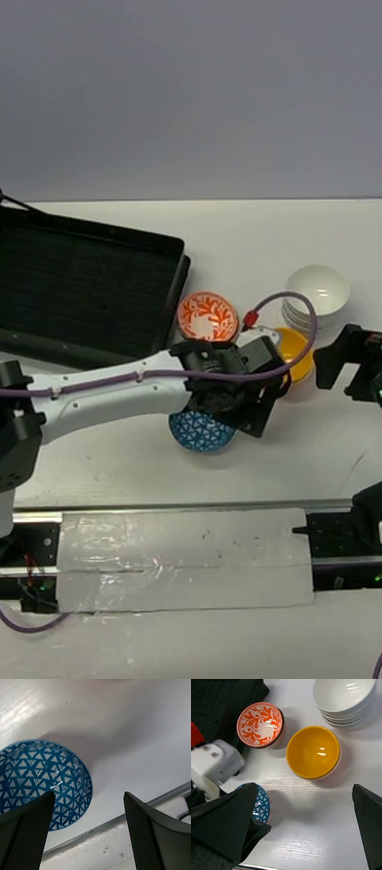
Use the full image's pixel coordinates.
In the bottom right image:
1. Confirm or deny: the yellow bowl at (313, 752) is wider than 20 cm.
no
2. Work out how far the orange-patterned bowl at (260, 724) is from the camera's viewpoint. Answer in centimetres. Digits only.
44.1
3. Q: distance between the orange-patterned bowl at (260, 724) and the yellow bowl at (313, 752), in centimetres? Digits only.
17.4
